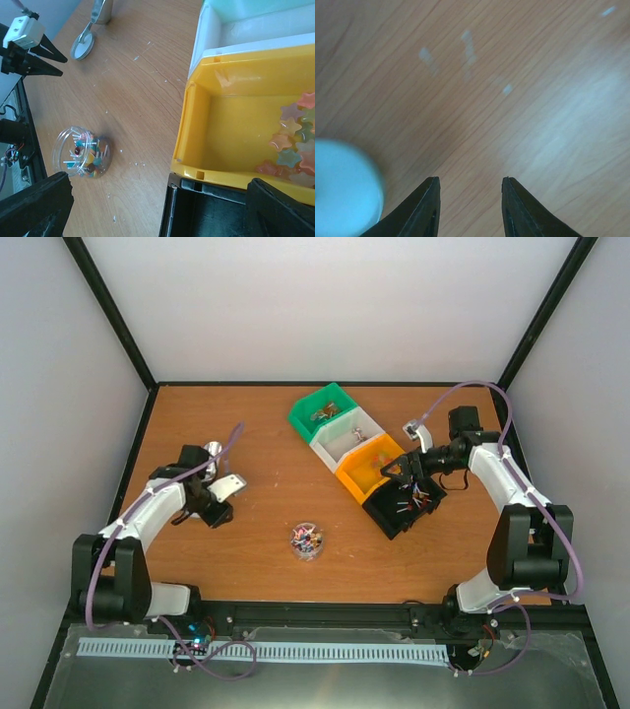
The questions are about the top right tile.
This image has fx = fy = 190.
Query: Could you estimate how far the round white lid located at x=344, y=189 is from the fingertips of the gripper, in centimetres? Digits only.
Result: 10.8
